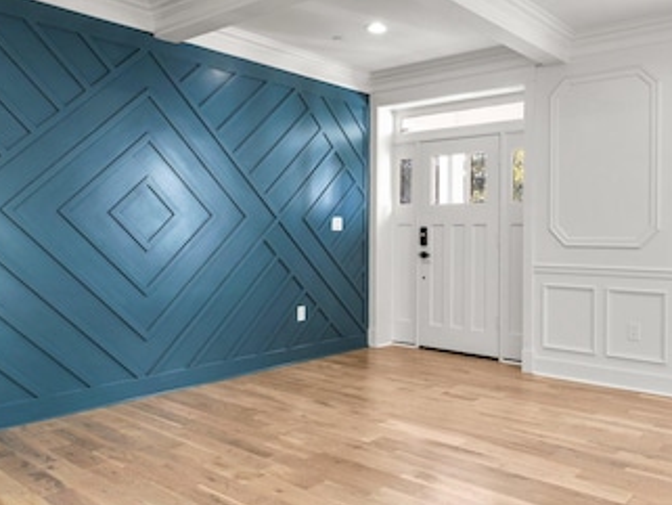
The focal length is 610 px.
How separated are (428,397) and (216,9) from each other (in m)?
2.83

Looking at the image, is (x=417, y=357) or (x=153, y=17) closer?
(x=153, y=17)

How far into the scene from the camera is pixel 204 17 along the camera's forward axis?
393cm

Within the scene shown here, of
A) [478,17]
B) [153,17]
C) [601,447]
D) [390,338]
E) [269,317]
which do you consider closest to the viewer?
[601,447]

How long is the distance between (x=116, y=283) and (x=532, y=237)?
3080 millimetres

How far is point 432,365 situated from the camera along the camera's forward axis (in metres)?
5.12

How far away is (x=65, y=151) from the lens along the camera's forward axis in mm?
3975

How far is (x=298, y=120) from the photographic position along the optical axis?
529 cm

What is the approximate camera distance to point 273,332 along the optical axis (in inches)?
202

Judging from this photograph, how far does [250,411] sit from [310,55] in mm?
3018

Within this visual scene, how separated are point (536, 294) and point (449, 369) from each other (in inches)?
37.2

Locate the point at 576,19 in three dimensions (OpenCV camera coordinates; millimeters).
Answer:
(1711, -1646, 4140)

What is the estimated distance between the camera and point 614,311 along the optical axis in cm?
433

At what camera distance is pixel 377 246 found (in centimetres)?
596

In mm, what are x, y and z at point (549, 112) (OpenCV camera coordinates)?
(1692, -1105, 4642)

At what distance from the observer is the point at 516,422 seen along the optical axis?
3.55 m

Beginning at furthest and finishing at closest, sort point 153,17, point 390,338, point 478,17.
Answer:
point 390,338 → point 153,17 → point 478,17

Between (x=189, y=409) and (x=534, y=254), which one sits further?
(x=534, y=254)

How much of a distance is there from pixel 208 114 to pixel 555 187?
2.70m

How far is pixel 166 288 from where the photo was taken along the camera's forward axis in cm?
446

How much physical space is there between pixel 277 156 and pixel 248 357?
64.4 inches

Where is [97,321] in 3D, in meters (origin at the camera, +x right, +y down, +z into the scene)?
(-1.50, 0.44, 4.15)

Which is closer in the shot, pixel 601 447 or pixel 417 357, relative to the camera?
pixel 601 447
